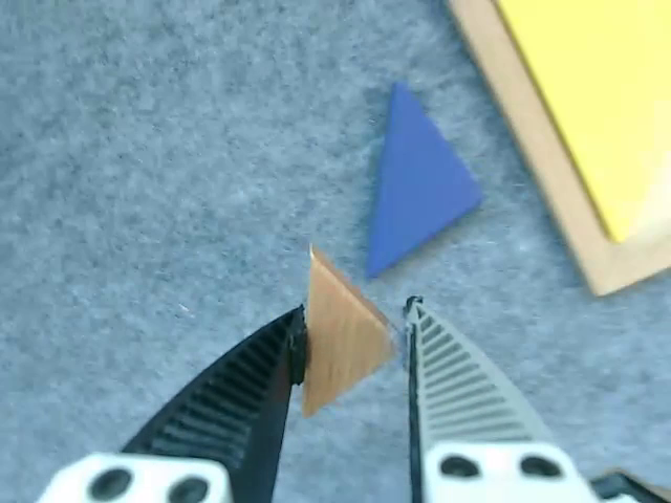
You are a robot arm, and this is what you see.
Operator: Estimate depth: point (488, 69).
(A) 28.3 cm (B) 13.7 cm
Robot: B
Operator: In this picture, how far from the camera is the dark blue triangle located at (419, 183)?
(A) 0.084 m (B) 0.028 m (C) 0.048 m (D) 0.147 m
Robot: D
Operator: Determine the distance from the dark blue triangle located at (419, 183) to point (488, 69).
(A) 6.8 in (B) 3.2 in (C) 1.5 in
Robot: C
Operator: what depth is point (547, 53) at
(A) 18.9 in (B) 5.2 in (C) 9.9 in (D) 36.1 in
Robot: B
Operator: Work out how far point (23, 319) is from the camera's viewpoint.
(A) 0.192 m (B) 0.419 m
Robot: A
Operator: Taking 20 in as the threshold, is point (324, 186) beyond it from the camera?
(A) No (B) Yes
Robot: A
